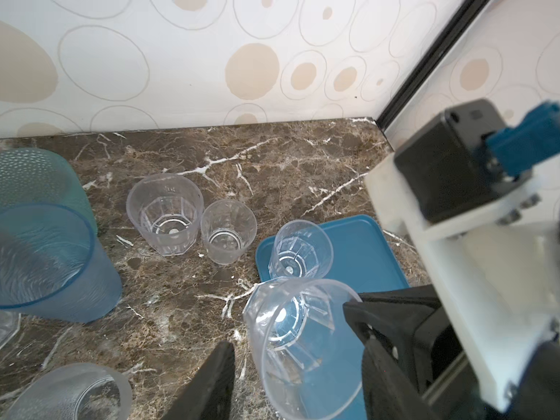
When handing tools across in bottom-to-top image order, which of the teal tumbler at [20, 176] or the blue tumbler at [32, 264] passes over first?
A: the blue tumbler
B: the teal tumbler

A

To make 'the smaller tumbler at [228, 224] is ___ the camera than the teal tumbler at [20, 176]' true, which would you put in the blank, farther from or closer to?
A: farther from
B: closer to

A

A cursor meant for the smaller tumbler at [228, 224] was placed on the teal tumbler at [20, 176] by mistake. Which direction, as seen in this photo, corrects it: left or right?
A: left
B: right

B

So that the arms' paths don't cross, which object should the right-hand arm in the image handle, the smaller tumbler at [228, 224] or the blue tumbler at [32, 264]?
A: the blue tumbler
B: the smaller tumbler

B

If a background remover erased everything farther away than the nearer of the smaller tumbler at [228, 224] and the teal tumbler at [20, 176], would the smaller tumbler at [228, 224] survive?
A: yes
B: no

B

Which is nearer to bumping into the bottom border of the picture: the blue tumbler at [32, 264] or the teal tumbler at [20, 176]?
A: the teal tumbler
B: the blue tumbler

B

